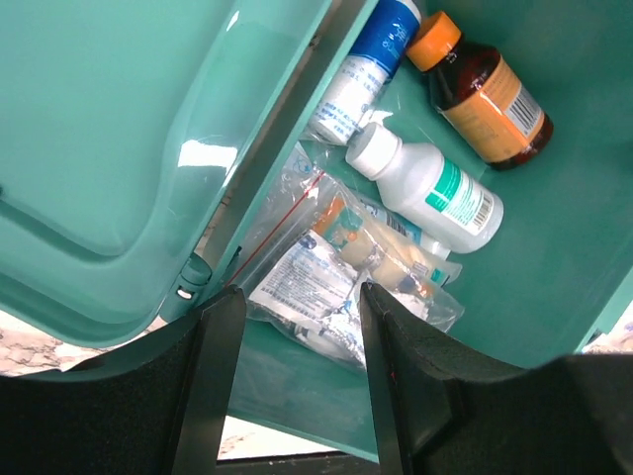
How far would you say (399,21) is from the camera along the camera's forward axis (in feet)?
0.672

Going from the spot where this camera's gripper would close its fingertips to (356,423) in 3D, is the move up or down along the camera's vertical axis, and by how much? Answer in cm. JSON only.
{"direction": "down", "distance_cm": 6.1}

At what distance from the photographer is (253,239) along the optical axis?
0.198m

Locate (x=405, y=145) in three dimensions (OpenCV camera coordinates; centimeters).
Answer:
(4.9, -5.6, 22.3)

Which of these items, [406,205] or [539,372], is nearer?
[539,372]

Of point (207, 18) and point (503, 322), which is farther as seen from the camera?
point (503, 322)

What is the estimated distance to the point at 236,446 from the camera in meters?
0.283

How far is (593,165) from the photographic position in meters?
0.197

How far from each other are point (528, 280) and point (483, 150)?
85 mm

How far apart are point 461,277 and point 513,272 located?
36 mm

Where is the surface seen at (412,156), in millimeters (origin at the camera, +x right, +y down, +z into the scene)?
(52, -48, 218)

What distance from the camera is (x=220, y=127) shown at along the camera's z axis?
5.11 inches

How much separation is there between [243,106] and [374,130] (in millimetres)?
103

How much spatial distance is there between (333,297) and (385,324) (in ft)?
0.355

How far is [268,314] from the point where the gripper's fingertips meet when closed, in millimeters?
63

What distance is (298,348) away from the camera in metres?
0.211

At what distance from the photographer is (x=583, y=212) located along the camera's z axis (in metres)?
0.194

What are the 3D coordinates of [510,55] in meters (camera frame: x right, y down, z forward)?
(0.107, -0.105, 0.216)

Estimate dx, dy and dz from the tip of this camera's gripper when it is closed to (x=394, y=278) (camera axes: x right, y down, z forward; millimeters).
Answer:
(49, 2, 72)

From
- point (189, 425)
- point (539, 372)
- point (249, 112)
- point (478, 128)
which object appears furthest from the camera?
point (478, 128)

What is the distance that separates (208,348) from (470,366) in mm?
63

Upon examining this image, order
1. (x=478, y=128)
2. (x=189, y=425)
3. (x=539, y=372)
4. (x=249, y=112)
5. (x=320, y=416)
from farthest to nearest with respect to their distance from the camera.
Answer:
(x=478, y=128) → (x=320, y=416) → (x=249, y=112) → (x=189, y=425) → (x=539, y=372)

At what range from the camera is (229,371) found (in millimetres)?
122

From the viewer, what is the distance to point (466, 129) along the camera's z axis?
23.0 centimetres

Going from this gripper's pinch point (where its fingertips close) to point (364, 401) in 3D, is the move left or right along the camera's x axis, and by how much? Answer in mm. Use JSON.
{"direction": "right", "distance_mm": 29}

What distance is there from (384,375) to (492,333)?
0.451ft
